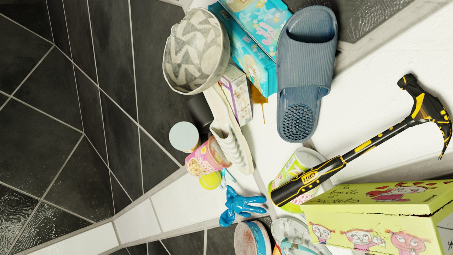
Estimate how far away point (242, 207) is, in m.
0.838
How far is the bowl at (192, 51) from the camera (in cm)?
68.9
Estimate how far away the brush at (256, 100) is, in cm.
74.6
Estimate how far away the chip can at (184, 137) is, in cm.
92.4
